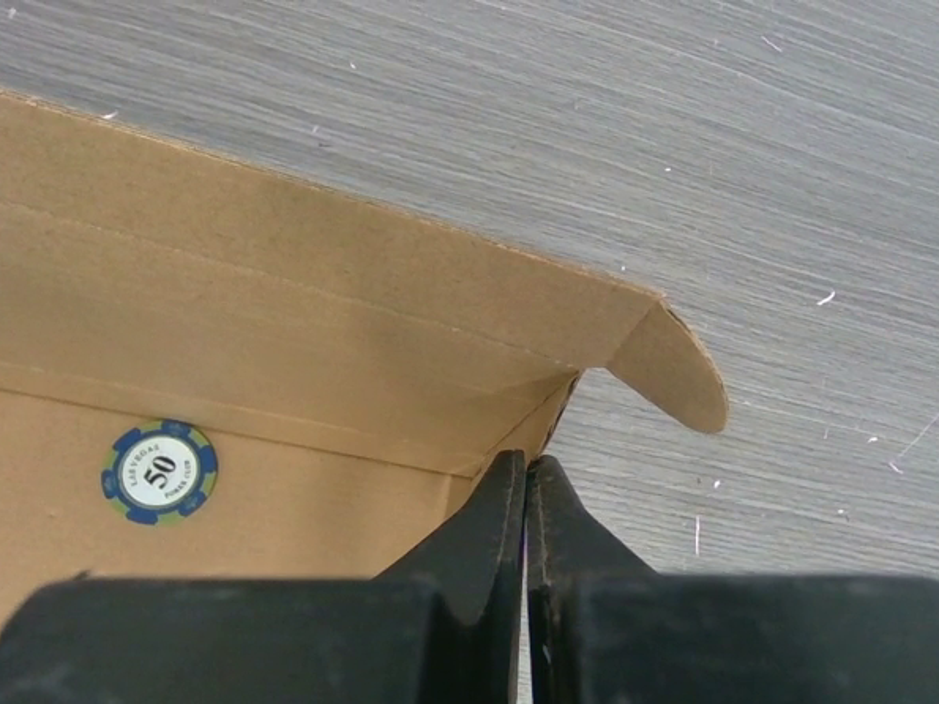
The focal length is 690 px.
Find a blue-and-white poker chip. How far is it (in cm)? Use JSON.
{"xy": [161, 472], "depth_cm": 25.5}
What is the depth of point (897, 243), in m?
0.35
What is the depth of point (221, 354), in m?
0.18
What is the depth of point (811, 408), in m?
0.33
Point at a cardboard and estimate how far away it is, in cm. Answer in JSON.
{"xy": [128, 283], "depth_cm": 14.7}
